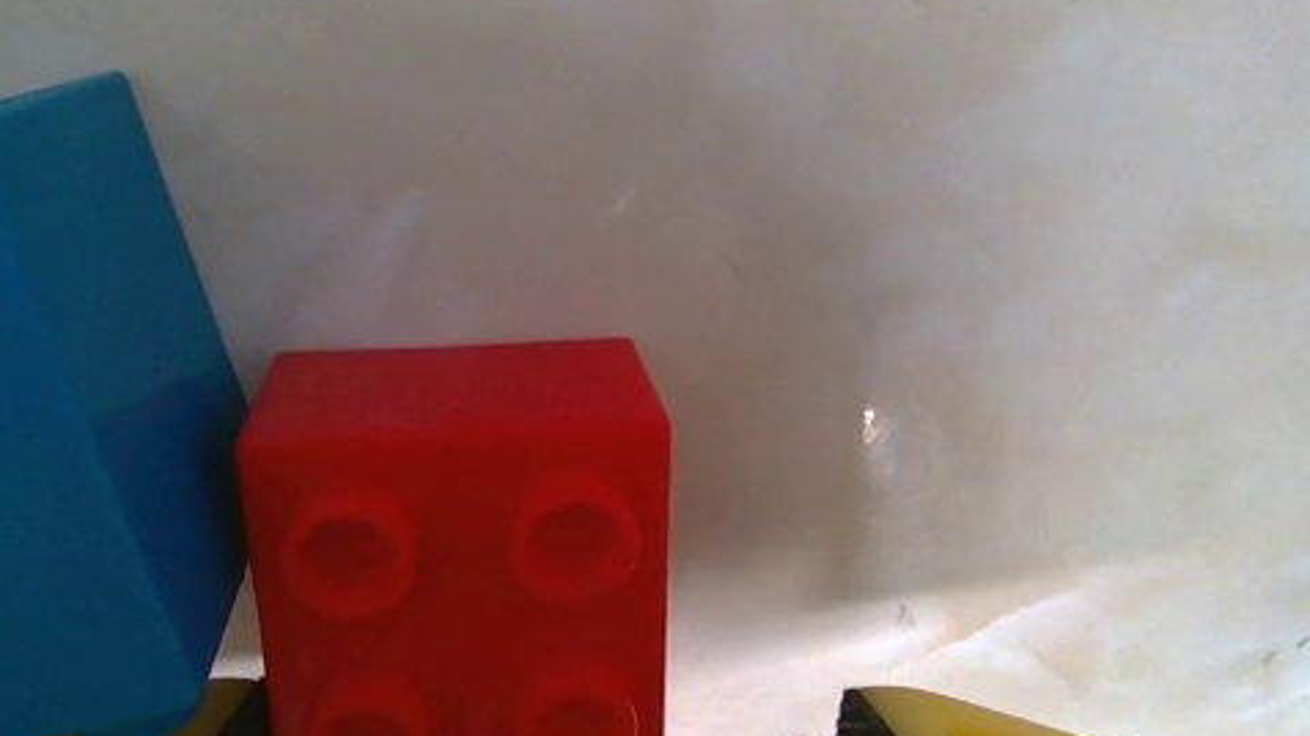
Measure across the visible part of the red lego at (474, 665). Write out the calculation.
True size ≈ 3.0 cm
Opposite edges: (267, 665), (663, 665)
Apparent size = 663 - 267 = 396 px
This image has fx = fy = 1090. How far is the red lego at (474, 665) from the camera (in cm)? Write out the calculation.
Distance from the camera = focal length × true size / apparent size = 1090 × 3.0 / 396 = 8.3 cm
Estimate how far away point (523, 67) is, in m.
0.09
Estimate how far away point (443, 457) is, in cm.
7.8
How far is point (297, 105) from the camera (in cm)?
8.8
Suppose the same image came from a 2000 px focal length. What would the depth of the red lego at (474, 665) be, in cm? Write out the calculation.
Distance from the camera = focal length × true size / apparent size = 2000 × 3.0 / 396 = 15.2 cm
